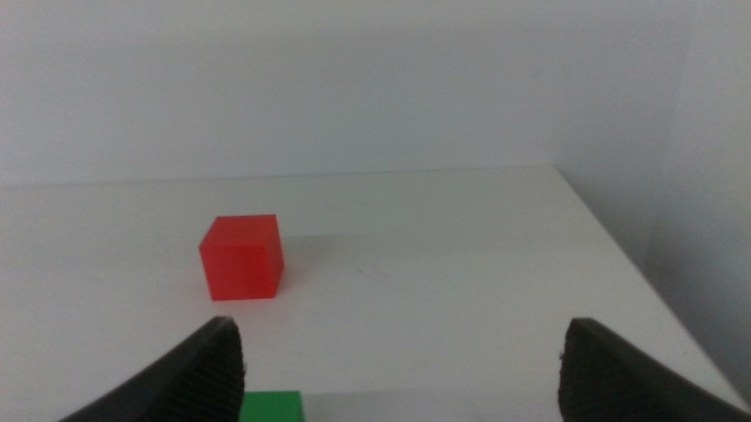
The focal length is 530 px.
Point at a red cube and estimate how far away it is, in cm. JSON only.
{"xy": [241, 254], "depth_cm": 41.1}
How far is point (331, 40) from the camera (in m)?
0.579
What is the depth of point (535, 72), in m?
0.596
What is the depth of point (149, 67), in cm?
59.4
